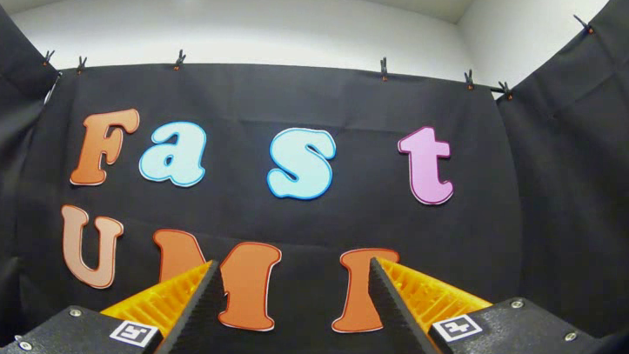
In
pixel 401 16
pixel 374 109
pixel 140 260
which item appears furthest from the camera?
pixel 401 16

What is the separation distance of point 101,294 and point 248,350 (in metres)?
0.464

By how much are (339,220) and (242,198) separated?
25.5 centimetres

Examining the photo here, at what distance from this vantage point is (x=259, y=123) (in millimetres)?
794

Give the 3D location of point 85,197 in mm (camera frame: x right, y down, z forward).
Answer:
(-721, 101, 695)

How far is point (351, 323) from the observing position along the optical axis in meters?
0.618

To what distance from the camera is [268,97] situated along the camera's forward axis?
0.829 metres

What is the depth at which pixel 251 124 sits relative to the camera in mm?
791

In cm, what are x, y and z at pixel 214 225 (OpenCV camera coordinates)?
(-25.1, 14.8, 68.8)

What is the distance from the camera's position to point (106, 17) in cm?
141.9

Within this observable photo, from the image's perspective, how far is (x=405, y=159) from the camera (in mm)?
773

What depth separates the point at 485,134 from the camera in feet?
2.712

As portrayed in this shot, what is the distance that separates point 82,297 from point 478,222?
3.977ft

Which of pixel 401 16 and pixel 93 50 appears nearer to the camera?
pixel 93 50

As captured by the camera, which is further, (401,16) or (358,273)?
(401,16)

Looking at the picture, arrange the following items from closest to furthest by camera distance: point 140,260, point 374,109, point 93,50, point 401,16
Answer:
point 140,260 → point 374,109 → point 93,50 → point 401,16

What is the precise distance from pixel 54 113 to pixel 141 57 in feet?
2.493

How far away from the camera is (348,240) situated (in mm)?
691

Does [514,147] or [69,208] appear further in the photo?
[514,147]

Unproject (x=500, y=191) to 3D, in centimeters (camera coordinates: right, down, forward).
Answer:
(57.6, 7.1, 74.8)

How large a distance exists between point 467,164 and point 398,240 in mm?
343

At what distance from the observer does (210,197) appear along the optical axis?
0.713 metres

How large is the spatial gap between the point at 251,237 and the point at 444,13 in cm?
240.6
